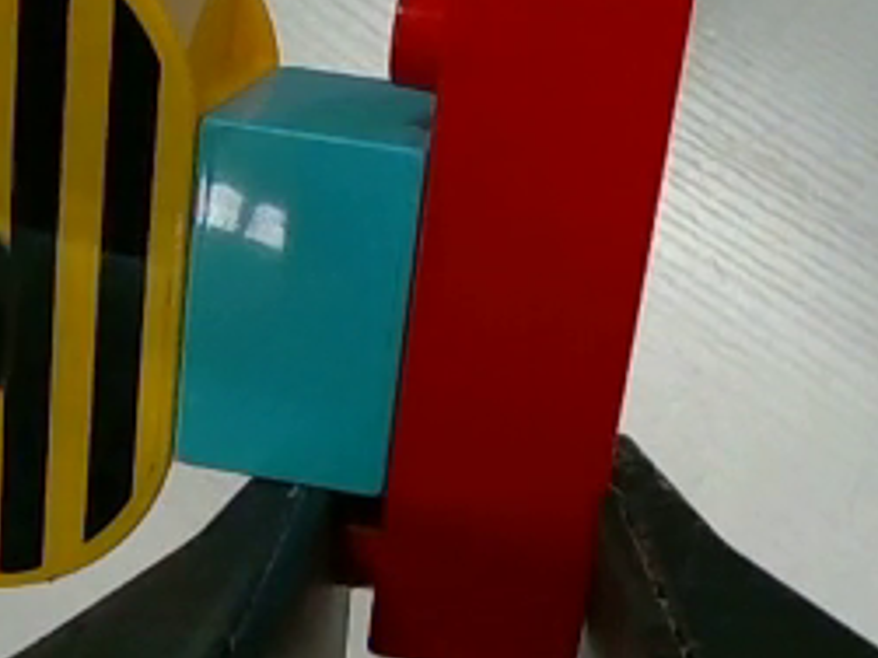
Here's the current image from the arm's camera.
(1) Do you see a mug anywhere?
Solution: no
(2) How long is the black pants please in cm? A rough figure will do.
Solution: not in frame
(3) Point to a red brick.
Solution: column 526, row 313
